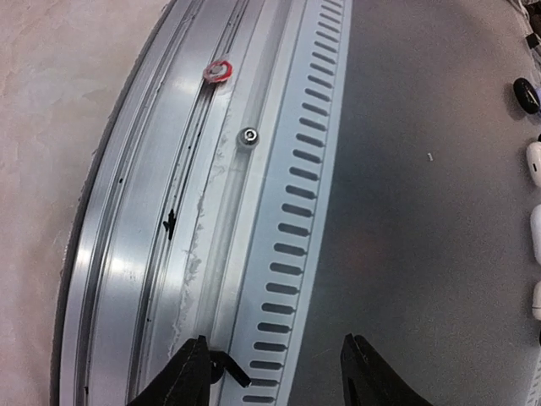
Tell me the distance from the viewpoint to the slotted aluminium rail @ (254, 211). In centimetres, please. 15.6
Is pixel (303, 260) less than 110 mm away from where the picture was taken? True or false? False
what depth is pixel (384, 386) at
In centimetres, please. 6.0
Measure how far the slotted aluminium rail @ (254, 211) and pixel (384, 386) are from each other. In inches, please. 4.3
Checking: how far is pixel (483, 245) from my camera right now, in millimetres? 206
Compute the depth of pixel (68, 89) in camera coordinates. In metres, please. 0.138
